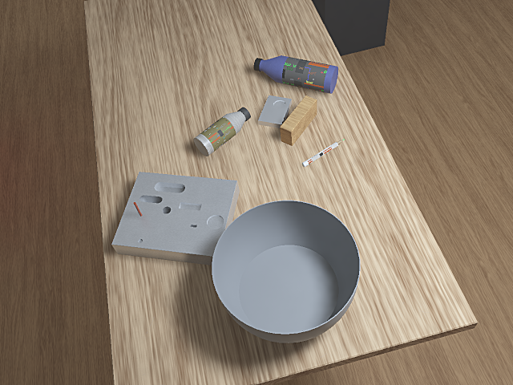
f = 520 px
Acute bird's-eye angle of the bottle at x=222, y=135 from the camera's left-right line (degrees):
44
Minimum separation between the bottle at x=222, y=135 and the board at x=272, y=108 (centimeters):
2
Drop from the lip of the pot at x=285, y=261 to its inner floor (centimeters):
10
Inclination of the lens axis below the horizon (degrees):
55
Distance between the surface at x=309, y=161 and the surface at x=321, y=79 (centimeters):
21
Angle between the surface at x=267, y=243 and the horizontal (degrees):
56
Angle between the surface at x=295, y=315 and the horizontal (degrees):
0
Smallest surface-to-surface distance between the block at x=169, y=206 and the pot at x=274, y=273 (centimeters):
2
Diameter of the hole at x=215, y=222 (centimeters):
3
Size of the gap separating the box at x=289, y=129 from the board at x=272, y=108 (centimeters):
2
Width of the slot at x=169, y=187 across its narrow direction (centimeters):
2
